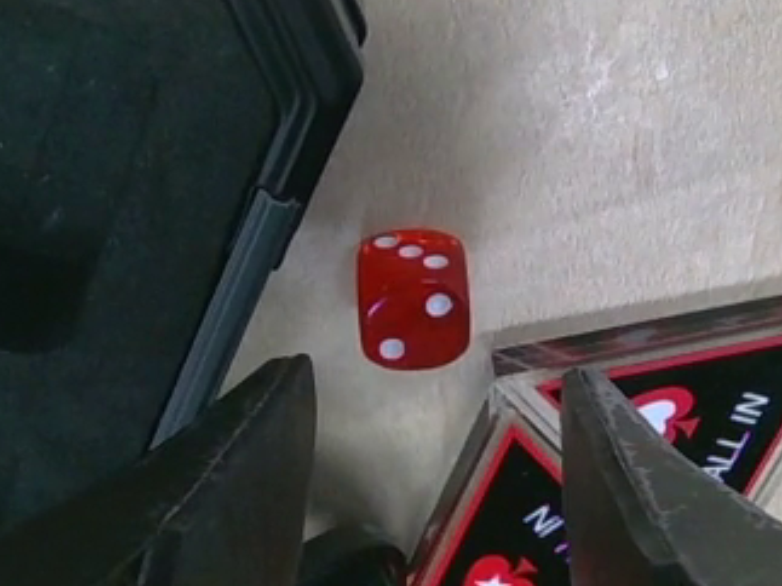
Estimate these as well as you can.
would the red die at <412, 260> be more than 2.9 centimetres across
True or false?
false
